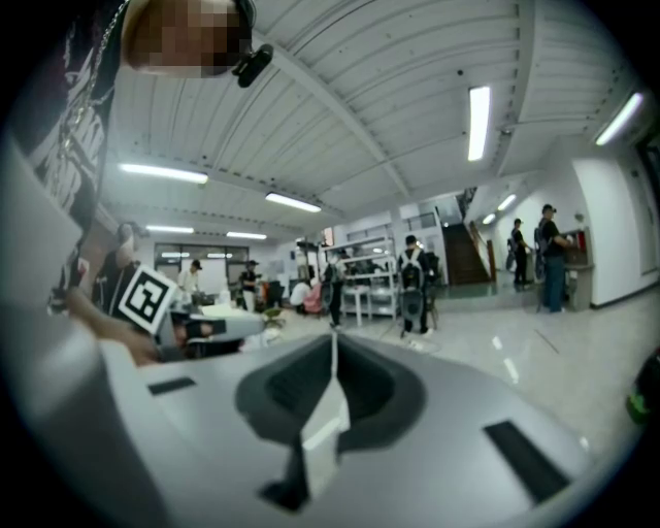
Query: What's the distance from my viewpoint to the point at 327,211?
Result: 3.94 metres
Query: What's the distance from my viewpoint to the point at 428,130?
Result: 1.56 metres
Query: What's the distance from my viewpoint to the point at 305,184?
Result: 2.82 metres
Query: What's the distance from my viewpoint to the point at 429,152?
Result: 2.00 metres
